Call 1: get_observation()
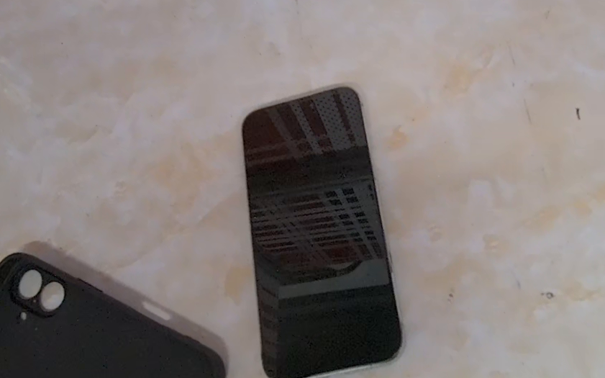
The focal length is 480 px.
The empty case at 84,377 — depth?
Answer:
26cm
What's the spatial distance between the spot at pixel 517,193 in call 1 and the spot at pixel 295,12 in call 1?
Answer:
18cm
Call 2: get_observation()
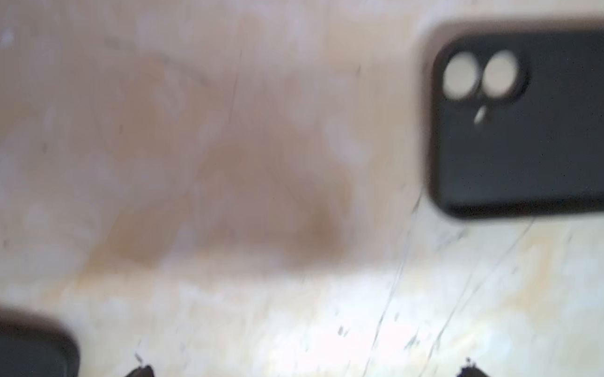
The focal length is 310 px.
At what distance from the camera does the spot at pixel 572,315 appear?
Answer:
15cm
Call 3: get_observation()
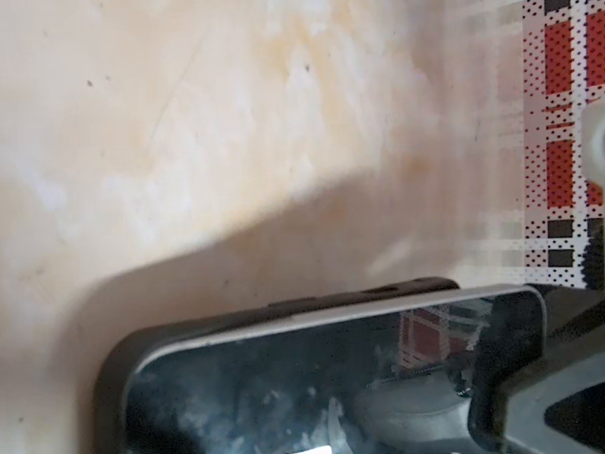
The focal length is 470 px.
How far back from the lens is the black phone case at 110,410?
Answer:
8cm
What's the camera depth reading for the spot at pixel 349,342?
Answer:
12cm
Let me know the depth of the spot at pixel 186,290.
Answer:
11cm
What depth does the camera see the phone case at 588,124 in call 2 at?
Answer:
14cm
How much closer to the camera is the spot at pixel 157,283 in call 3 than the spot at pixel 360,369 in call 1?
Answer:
12cm
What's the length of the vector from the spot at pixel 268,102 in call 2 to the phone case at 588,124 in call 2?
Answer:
14cm
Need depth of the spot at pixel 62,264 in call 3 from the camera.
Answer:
8cm
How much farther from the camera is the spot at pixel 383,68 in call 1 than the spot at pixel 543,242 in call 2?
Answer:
15cm
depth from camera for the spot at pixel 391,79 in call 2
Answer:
14cm
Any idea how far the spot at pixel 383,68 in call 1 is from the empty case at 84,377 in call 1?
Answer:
23cm
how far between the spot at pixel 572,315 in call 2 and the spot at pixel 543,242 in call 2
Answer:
4cm
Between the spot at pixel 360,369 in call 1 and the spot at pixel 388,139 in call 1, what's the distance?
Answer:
12cm
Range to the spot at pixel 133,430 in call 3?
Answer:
8cm
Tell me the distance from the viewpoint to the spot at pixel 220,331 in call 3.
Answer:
10cm
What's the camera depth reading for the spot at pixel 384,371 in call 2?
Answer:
15cm
